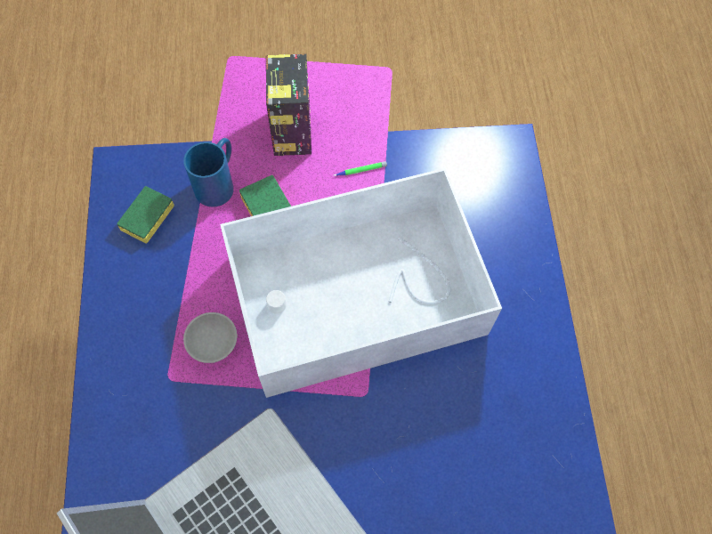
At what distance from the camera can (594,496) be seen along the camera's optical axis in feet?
3.796

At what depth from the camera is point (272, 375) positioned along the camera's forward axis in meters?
1.118

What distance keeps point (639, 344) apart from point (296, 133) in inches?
53.20

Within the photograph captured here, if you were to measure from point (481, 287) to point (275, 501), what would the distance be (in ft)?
1.510

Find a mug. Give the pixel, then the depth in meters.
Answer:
(208, 164), 1.350 meters

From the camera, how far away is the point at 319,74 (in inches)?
58.31

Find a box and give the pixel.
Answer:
(288, 104)

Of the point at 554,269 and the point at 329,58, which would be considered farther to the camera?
the point at 329,58

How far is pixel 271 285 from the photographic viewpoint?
1291mm

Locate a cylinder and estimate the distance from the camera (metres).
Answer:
[276,302], 1.247 metres

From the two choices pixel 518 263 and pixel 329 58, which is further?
pixel 329 58

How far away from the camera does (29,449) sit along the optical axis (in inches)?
80.90

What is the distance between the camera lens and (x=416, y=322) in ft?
4.155

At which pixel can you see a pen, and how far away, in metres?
(362, 168), 1.382 metres

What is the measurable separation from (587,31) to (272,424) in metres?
2.083

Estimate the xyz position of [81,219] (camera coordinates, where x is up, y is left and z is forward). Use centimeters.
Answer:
(14.8, 85.1, 234.8)

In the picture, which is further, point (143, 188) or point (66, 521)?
point (143, 188)

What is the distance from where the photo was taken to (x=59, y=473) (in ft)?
6.659

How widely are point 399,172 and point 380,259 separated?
0.182m

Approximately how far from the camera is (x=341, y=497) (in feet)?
3.775

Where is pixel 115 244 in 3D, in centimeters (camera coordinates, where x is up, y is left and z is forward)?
(4.0, 42.0, 132.2)
